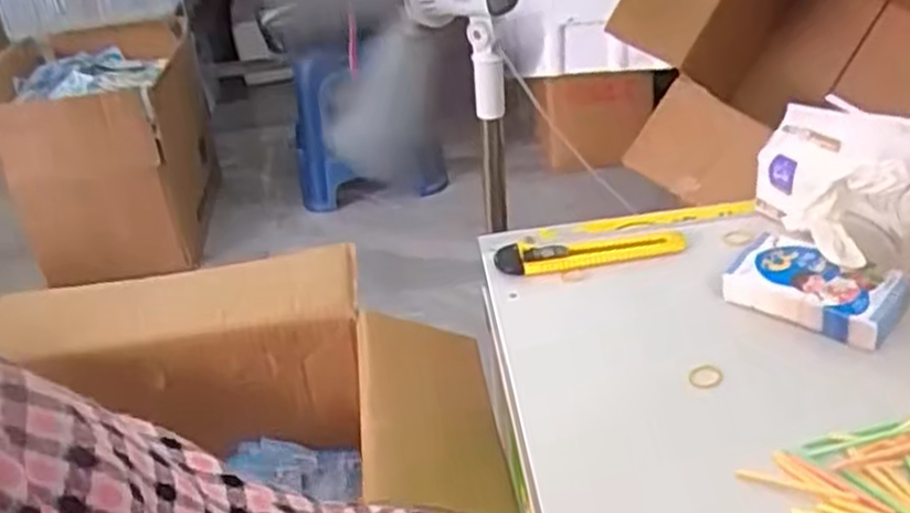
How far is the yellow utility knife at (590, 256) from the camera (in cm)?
68.6
